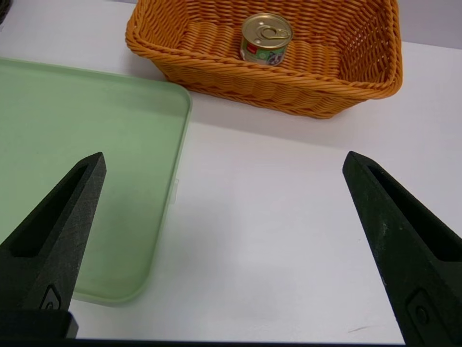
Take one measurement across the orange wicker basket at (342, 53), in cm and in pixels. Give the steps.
Physical size ≈ 26.7 cm
Edges: (149, 59), (401, 59)
Size in pixels = 401 - 149 = 252 px
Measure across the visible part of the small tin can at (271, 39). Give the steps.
Physical size ≈ 5.9 cm
Edges: (242, 34), (288, 43)
Size in pixels = √((288 - 242)² + (43 - 34)²) = 47 px
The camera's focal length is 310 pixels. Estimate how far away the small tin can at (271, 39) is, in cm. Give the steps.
Depth = focal length · physical size / size in pixels = 310 · 5.9 / 47 = 38.9 cm
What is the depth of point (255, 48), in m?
0.393
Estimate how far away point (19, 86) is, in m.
0.409
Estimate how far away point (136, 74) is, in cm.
42.7
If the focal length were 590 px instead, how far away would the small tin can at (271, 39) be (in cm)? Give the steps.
Depth = focal length · physical size / size in pixels = 590 · 5.9 / 47 = 74.1 cm
